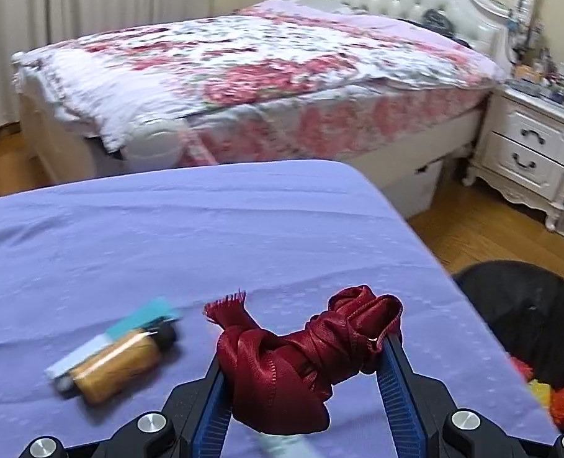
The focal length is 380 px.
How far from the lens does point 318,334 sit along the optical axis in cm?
10.8

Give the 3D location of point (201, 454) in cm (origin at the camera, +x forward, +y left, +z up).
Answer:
(6.8, 1.8, -4.7)

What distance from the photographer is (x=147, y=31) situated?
5.082 feet

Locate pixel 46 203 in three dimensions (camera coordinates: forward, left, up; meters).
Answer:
(0.338, 0.242, 0.030)

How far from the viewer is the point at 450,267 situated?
1.264m

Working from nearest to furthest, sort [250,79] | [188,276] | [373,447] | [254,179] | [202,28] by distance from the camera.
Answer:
[373,447], [188,276], [254,179], [250,79], [202,28]

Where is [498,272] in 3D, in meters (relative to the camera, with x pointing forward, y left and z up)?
(0.411, -0.265, -0.050)

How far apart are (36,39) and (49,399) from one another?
274.5 centimetres

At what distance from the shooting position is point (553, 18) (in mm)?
1413

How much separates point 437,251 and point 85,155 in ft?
3.917

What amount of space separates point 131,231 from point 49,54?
1.176m

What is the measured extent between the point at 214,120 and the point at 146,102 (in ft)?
0.400

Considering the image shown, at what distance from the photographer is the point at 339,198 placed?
0.366 metres

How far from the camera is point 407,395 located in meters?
0.082

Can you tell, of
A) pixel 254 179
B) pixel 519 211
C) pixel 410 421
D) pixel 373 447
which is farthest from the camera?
pixel 519 211

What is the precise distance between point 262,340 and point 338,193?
0.938 ft

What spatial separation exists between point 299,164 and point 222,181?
0.310ft

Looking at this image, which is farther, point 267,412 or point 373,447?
point 373,447

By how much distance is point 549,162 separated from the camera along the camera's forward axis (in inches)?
55.26

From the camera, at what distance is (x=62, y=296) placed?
0.245m

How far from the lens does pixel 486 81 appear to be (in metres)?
1.330

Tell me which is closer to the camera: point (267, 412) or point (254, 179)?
point (267, 412)

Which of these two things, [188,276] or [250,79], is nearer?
[188,276]
